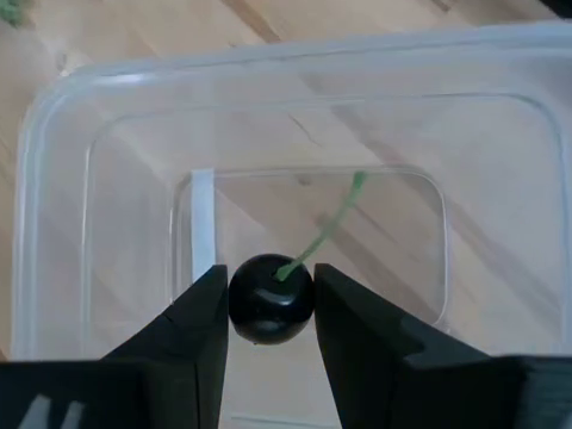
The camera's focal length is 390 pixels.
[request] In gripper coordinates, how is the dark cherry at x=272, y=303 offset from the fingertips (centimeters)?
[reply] left: 0.2 centimeters, then down: 0.1 centimeters, then back: 1.0 centimeters
